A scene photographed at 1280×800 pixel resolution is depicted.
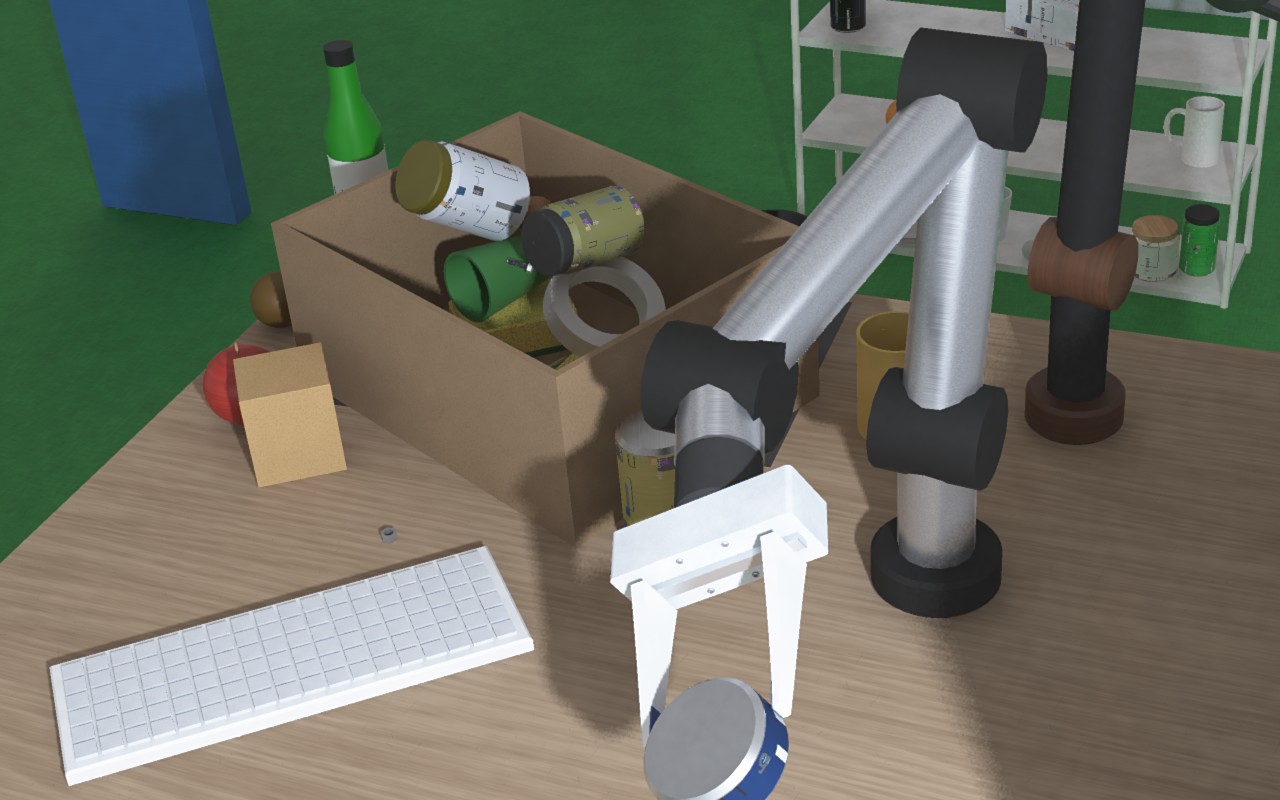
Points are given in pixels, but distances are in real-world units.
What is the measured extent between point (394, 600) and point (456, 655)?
8.7 centimetres

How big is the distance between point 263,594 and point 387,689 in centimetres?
17.6

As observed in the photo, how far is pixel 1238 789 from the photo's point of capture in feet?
4.29

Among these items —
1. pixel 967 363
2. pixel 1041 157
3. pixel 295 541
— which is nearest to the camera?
pixel 967 363

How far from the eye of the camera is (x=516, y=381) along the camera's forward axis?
154.2 centimetres

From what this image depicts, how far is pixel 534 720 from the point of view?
1418 mm

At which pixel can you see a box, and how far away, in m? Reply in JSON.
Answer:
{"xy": [289, 414], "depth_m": 1.662}

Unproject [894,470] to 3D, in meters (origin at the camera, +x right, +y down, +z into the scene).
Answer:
(0.193, 0.053, 1.443)

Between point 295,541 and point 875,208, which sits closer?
point 875,208

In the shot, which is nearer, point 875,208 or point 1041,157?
point 875,208

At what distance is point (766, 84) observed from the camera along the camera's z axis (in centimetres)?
438.7

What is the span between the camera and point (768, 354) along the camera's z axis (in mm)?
1279

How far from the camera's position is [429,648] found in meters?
1.47

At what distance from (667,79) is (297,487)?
2.90 meters

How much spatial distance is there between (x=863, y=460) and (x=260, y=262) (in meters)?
2.42

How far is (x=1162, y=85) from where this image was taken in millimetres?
3271

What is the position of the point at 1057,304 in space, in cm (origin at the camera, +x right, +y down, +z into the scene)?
(35.3, -8.1, 160.9)

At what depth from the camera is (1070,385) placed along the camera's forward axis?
164.1 cm
